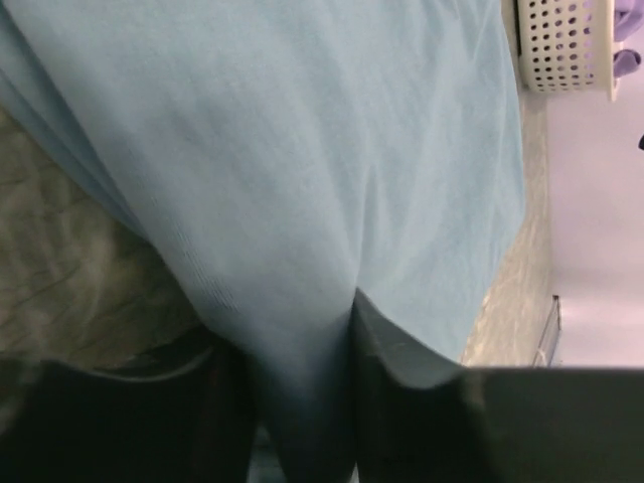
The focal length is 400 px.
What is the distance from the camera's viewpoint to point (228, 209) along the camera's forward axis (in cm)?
10.2

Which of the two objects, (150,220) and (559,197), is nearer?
(150,220)

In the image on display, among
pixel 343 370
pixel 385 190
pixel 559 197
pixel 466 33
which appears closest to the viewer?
pixel 343 370

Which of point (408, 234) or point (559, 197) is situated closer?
point (408, 234)

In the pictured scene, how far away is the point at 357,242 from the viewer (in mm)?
147

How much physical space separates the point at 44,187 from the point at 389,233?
0.127 meters

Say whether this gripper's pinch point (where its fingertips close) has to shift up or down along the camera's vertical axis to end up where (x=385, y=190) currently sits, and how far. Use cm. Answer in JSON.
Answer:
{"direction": "up", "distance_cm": 4.1}

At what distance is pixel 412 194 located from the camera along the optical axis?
19.0cm

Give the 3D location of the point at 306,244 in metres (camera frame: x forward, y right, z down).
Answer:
(0.113, -0.004, 0.000)

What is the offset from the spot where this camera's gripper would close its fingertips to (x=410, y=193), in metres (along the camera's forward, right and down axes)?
(0.040, 0.049, -0.042)

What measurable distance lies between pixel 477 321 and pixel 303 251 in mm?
297

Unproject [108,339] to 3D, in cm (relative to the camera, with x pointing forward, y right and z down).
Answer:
(10.9, -5.9, 2.7)

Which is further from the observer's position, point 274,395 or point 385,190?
point 385,190

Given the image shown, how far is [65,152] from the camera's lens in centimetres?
9.7

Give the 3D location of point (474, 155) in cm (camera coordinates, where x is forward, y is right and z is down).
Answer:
(24.7, 9.7, -5.6)

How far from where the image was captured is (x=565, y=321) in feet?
2.436

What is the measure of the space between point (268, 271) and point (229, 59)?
6.0cm

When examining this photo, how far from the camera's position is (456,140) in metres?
0.230

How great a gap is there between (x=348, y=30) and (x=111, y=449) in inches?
6.41

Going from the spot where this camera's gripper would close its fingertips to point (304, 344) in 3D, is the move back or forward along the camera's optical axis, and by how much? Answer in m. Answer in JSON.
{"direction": "back", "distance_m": 0.040}

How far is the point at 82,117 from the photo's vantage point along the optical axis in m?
0.090

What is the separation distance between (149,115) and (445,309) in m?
0.179

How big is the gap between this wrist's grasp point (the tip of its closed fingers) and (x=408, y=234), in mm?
64

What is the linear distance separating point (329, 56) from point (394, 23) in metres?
0.063

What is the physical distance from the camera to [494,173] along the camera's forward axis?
264 mm

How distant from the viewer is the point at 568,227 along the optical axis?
0.661 metres

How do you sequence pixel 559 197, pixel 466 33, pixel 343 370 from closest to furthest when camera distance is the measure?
pixel 343 370
pixel 466 33
pixel 559 197
